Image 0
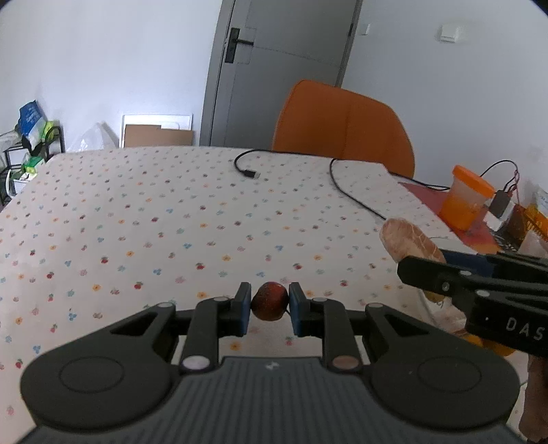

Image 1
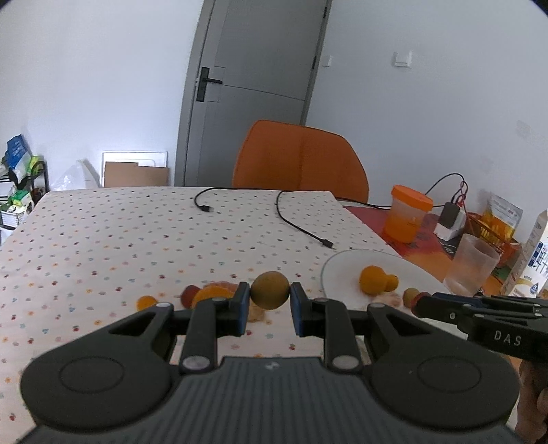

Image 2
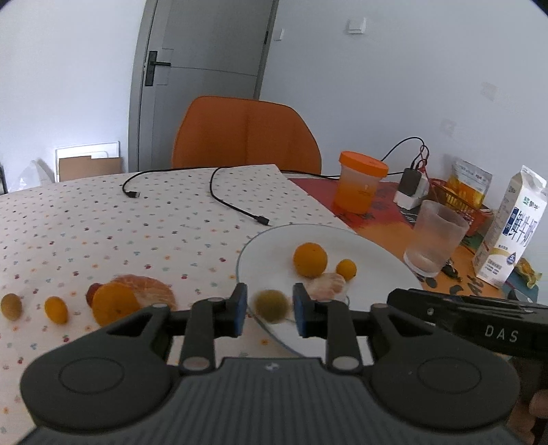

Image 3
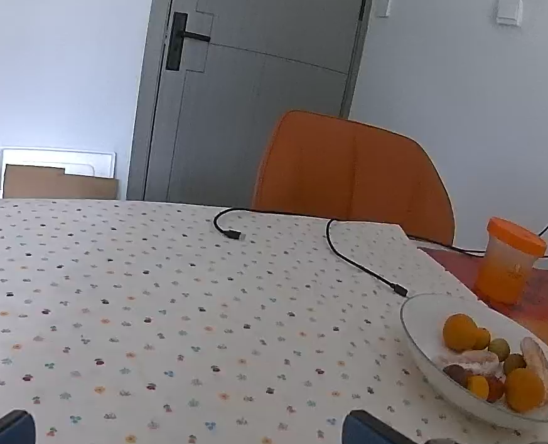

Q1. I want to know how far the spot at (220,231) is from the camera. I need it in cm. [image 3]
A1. 63.4 centimetres

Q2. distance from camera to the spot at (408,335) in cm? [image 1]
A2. 7.6 centimetres

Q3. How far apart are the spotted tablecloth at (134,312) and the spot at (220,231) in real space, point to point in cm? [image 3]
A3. 24.9 centimetres

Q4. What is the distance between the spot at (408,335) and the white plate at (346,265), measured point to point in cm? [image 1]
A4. 26.9 centimetres

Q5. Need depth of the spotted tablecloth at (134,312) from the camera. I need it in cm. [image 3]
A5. 40.0 centimetres

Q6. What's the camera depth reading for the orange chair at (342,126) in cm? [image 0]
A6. 71.4 centimetres

